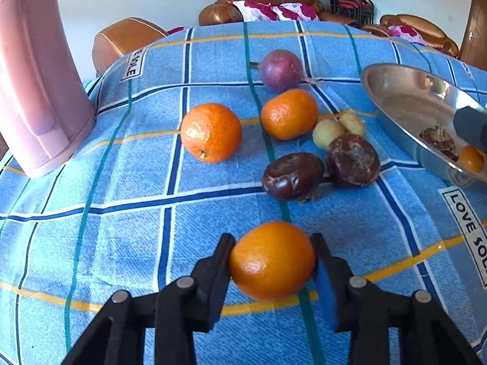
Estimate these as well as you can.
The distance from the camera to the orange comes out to 8.8 cm.
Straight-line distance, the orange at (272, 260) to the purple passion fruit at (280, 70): 19.9 cm.
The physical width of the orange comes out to 3.9 cm.
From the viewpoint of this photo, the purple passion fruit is 21.7 cm away.
